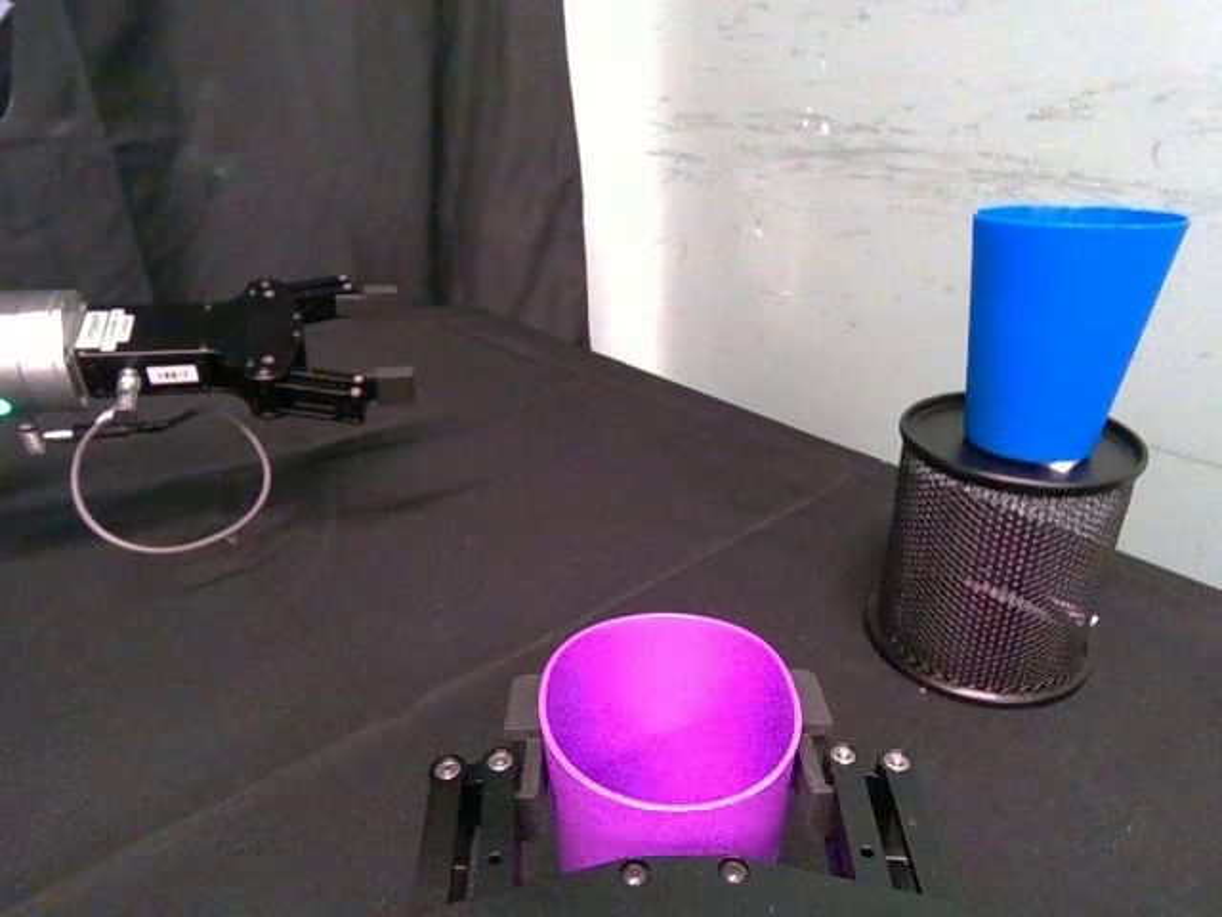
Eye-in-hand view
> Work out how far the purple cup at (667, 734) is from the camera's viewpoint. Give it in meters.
0.175 m
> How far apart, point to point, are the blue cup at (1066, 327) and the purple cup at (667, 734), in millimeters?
181 mm
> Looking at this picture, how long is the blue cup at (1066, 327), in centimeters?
9.6 cm
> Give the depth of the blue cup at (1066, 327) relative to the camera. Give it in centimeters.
23.8 cm
